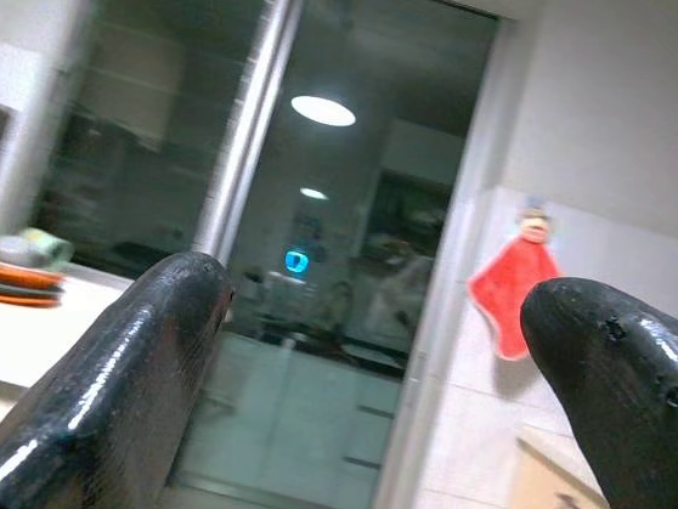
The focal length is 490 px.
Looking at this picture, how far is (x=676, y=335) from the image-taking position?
0.231 ft

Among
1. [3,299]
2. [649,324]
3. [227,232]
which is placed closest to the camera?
[649,324]

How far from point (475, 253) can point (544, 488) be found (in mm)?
511

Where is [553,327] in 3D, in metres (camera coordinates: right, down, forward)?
(0.040, 0.014, 0.092)

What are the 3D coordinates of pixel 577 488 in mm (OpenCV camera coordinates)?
(439, 431, 908)

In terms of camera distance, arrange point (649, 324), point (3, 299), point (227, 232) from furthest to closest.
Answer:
point (227, 232)
point (3, 299)
point (649, 324)

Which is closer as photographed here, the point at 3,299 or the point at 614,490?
the point at 614,490

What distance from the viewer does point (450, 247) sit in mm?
1217

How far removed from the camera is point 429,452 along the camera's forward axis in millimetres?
1095

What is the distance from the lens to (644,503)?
2.81 inches

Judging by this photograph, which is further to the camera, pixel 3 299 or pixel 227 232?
pixel 227 232

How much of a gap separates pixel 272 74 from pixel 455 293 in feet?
2.334

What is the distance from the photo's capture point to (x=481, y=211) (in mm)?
1162

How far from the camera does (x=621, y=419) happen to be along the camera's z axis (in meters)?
0.074

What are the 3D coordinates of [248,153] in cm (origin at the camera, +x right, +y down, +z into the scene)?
(-22.9, -25.3, 122.9)

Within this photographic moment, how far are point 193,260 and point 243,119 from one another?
118.0 cm

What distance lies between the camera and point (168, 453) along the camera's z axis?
8.0cm

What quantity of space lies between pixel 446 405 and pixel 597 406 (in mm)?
1080

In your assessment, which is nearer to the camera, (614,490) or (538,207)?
(614,490)

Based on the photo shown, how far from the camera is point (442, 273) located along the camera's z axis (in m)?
1.217

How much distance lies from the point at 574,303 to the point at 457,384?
3.516 feet

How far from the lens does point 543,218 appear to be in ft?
3.590

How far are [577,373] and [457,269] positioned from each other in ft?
3.755
